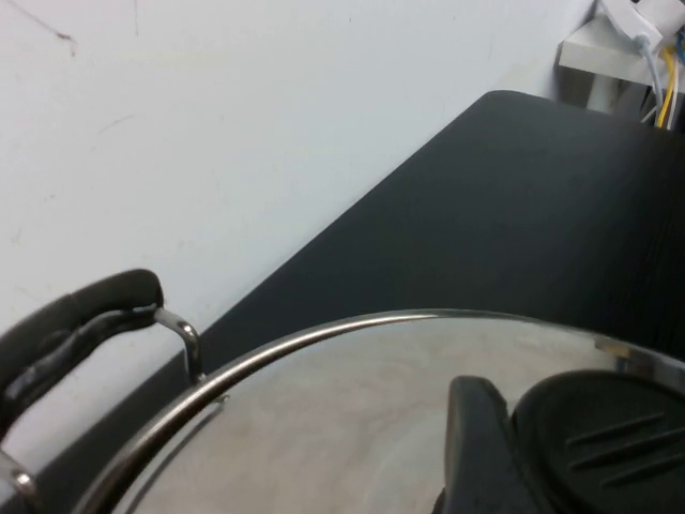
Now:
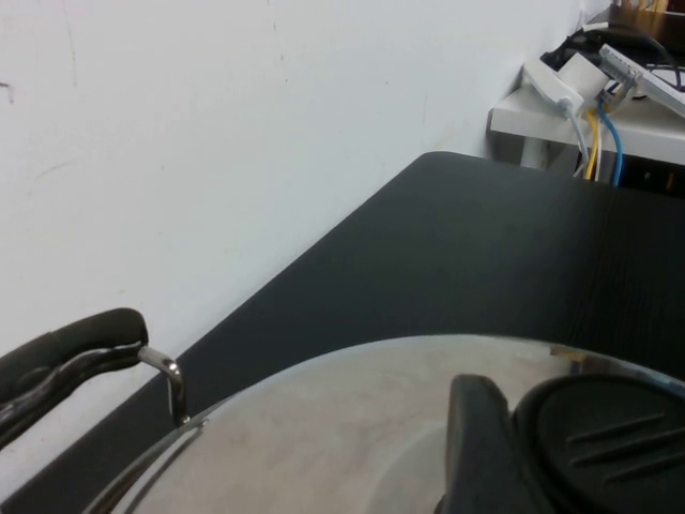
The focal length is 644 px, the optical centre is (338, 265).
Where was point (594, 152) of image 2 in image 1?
[669, 95]
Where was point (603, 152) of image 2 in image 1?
[677, 95]
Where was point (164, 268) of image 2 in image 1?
[221, 219]
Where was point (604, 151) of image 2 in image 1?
[678, 93]
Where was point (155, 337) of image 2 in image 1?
[211, 286]
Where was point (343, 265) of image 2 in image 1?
[397, 214]
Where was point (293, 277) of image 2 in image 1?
[347, 226]
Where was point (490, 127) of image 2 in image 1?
[559, 62]
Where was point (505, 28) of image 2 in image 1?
out of view
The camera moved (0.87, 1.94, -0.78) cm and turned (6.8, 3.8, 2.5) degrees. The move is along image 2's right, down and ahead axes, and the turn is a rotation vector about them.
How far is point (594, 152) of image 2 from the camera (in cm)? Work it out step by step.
Same point in image 1: (669, 95)
Lens distortion: small
Corrected for the turn = (669, 95) rotated by (-6.8, -3.8, -2.5) degrees = (604, 166)
Disparity in y = 166 - 152 = 14 px
Pixels from centre = 166 - 265 = -99 px
Depth = (focal length * move down - pixels from centre * move ahead) / disparity = (644 * 1.94 - (-99) * (-0.78)) / 14 = (1249.36 - 77.22) / 14 = 1172.14 / 14 = 83.7 cm
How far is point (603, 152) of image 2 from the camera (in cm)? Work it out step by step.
Same point in image 1: (677, 95)
Lens distortion: small
Corrected for the turn = (677, 95) rotated by (-6.8, -3.8, -2.5) degrees = (611, 166)
Disparity in y = 166 - 152 = 14 px
Pixels from centre = 166 - 265 = -99 px
Depth = (focal length * move down - pixels from centre * move ahead) / disparity = (644 * 1.94 - (-99) * (-0.78)) / 14 = (1249.36 - 77.22) / 14 = 1172.14 / 14 = 83.7 cm
